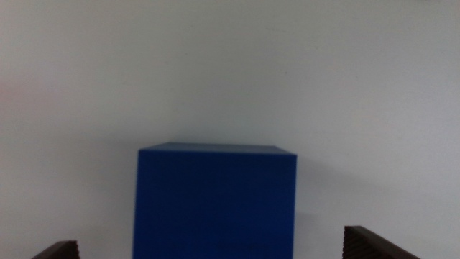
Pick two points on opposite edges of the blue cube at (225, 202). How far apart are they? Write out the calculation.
Actual size ≈ 6.0 cm
Opposite edges: (136, 200), (294, 205)
Size in pixels = √((294 − 136)² + (205 − 200)²) = 158 px
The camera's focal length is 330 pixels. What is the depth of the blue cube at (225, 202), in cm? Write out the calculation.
Distance from the camera = focal length × actual size / size in pixels = 330 × 6.0 / 158 = 12.5 cm
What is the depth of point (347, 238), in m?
0.117
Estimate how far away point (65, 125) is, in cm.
16.3
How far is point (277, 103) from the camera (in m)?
0.158
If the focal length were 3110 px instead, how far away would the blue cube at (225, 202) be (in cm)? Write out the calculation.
Distance from the camera = focal length × actual size / size in pixels = 3110 × 6.0 / 158 = 118.1 cm
